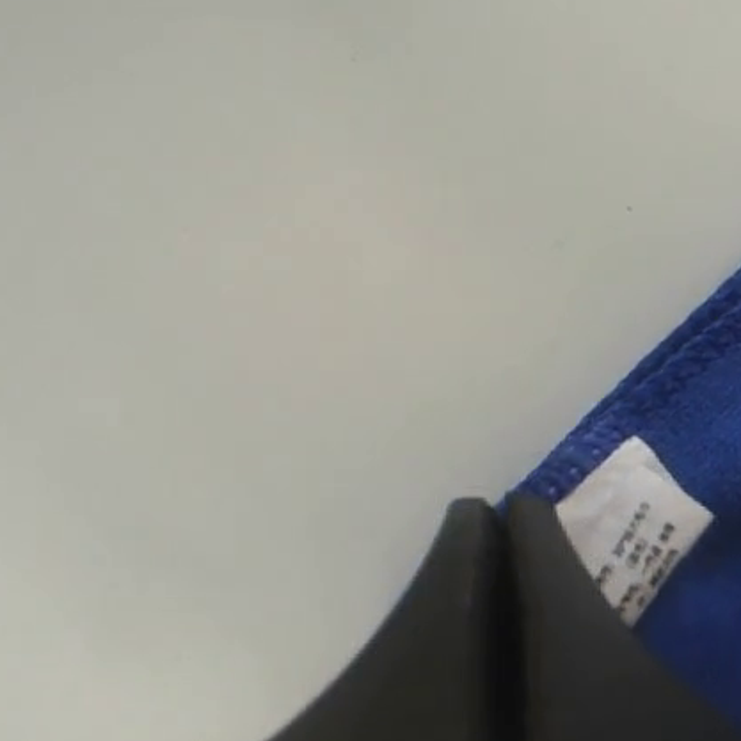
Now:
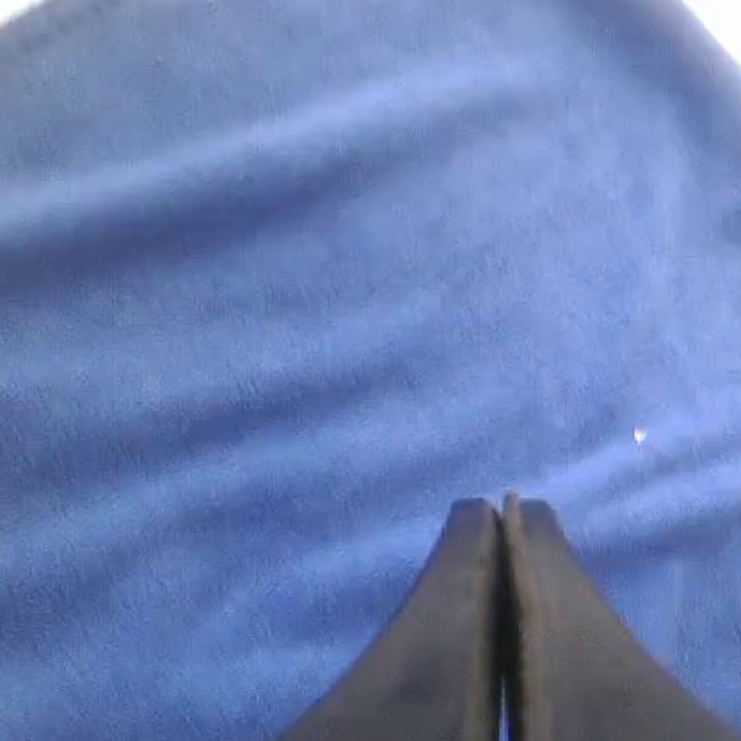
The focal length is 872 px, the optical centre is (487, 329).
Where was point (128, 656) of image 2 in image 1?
out of view
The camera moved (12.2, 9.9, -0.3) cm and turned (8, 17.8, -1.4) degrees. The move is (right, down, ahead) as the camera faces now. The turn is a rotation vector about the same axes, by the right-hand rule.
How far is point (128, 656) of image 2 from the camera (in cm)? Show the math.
Match in image 1: out of view, so can't triangulate
Depth: about 18.5 cm
